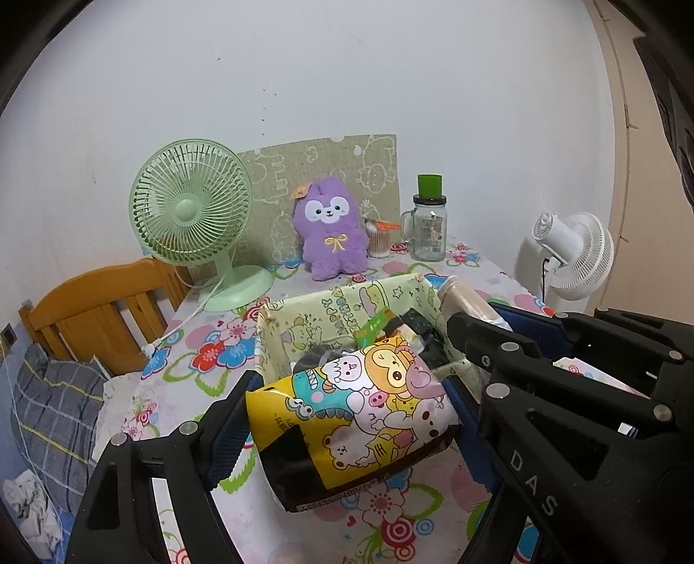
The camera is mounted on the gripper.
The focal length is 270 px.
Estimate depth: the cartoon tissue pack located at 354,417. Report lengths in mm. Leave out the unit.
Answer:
91
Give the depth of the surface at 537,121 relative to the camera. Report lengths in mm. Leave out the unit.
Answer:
534
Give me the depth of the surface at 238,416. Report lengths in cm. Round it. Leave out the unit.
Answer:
8
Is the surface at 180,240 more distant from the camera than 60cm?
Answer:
no
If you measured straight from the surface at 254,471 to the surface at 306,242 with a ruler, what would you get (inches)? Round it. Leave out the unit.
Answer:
17
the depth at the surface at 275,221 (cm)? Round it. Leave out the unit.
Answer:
59
